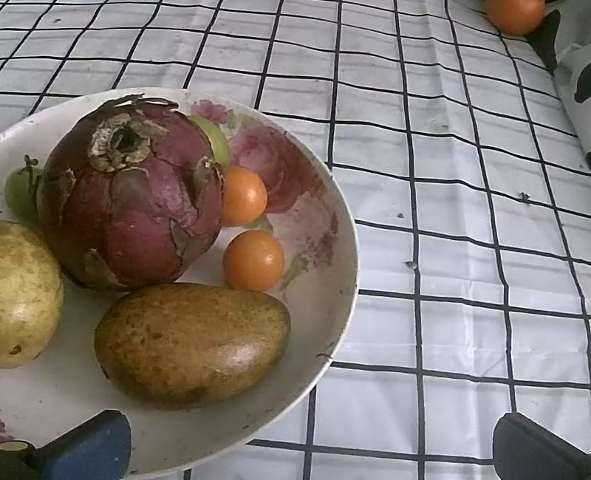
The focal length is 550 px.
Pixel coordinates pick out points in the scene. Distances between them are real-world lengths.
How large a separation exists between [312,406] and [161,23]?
29.5 cm

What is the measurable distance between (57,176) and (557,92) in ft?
1.160

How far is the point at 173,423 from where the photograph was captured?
0.626 ft

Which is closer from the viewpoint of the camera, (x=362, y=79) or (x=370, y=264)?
(x=370, y=264)

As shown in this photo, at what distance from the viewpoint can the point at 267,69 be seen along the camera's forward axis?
1.146ft

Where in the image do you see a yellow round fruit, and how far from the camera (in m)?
[0, 294], 0.175 m

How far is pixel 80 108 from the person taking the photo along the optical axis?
268mm

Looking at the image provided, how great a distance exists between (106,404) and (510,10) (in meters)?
0.406

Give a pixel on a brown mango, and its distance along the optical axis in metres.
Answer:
(192,345), 0.184 metres

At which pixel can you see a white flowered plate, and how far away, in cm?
(321, 242), 24.4 cm

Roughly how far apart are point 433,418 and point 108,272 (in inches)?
5.61

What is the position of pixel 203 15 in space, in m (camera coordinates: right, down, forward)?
(-0.069, -0.167, 0.384)

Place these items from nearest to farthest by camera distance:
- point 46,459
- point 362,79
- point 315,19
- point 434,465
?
point 46,459
point 434,465
point 362,79
point 315,19

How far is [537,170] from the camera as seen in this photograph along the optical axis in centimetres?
32.2

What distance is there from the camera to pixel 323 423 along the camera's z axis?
212mm

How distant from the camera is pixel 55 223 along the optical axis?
19.1 cm

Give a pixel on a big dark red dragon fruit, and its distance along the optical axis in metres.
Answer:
[129,198], 0.184 metres

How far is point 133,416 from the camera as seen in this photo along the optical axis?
0.196 metres

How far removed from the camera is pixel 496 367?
0.773ft

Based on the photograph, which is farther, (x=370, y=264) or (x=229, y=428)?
(x=370, y=264)

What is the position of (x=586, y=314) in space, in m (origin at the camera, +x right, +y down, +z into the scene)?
(0.151, 0.036, 0.257)
